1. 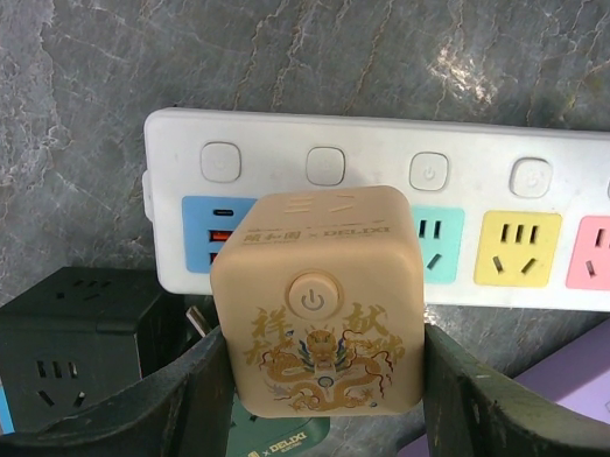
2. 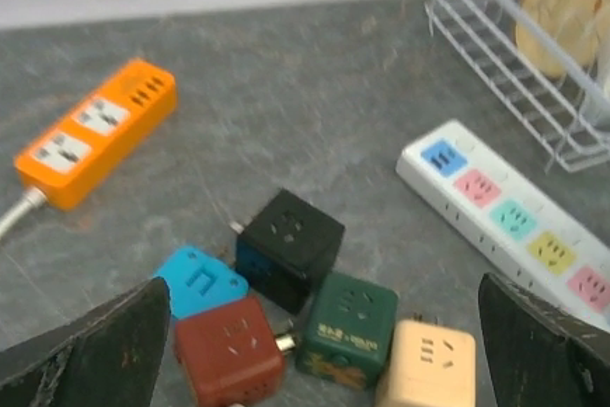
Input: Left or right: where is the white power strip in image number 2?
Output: right
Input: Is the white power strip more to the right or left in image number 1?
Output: right
